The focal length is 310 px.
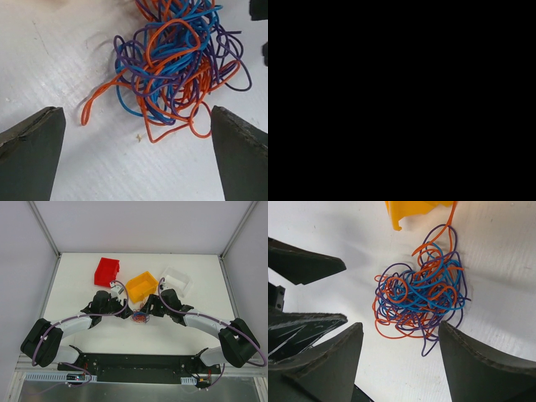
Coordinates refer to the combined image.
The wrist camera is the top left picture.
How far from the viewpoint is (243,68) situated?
27.0 centimetres

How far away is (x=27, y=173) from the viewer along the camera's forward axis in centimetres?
10.7

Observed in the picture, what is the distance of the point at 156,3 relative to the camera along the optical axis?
0.222 metres

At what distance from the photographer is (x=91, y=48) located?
21.6 cm

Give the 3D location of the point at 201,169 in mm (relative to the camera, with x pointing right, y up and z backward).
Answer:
(52, -54, -249)

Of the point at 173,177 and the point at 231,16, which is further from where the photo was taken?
the point at 231,16

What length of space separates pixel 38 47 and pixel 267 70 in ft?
0.663

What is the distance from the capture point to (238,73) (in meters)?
0.267

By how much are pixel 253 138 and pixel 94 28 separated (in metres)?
0.148

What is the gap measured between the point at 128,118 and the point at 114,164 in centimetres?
3.3

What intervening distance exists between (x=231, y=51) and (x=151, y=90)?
0.279 ft

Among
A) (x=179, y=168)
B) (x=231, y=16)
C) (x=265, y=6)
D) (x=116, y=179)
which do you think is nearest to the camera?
(x=265, y=6)

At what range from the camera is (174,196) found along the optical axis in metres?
0.238

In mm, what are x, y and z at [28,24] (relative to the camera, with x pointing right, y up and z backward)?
(-69, 49, -199)

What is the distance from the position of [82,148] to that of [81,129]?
0.012m

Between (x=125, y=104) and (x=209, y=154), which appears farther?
(x=209, y=154)

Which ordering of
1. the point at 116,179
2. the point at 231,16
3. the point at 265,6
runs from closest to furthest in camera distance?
1. the point at 265,6
2. the point at 116,179
3. the point at 231,16

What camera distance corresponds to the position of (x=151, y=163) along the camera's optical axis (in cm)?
23.2

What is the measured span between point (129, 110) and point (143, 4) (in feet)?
0.261

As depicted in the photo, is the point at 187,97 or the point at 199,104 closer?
the point at 187,97

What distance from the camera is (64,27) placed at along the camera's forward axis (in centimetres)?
20.8

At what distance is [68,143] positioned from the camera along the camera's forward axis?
0.682 ft

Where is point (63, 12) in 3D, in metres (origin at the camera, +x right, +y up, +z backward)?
(-0.049, 0.060, -0.209)
